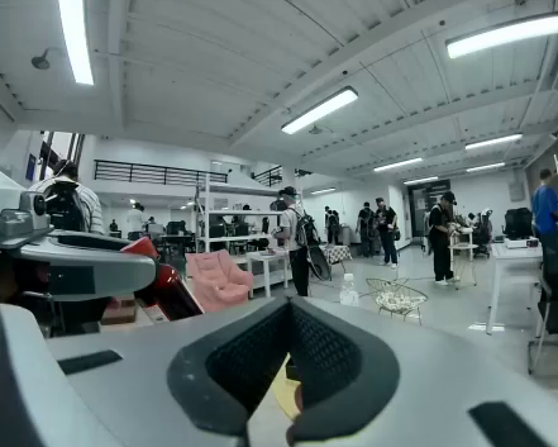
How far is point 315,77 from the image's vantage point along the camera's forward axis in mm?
1749

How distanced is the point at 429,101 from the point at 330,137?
1.993 metres

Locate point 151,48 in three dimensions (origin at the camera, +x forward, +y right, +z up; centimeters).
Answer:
(130.4, -135.7, 175.9)

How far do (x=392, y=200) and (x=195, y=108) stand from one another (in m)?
5.105

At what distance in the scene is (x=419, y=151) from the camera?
4.065 m

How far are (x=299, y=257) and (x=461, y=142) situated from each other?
4.722 meters

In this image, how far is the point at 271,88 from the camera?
2160 millimetres

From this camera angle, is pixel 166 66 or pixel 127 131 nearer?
pixel 166 66

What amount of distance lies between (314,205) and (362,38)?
465.9 centimetres

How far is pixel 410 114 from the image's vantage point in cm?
255.8

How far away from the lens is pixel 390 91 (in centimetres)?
207.9

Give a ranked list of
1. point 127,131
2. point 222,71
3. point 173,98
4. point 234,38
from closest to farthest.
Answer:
point 234,38 → point 222,71 → point 173,98 → point 127,131

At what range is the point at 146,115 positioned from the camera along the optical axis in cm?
254.6

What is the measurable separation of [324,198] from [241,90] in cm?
399.6

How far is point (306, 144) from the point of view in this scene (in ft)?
13.391

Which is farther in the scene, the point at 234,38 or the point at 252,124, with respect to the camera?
the point at 252,124

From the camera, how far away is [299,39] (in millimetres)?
1387

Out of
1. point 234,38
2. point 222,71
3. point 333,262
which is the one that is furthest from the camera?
point 333,262

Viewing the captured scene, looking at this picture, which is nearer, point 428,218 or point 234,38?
point 234,38

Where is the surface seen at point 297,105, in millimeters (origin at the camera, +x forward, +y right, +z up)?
(2557, 276, 1770)

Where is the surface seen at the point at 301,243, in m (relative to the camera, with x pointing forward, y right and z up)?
(2.495, 0.298, -0.268)

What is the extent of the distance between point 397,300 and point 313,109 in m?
2.275

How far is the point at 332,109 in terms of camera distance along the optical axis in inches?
80.11
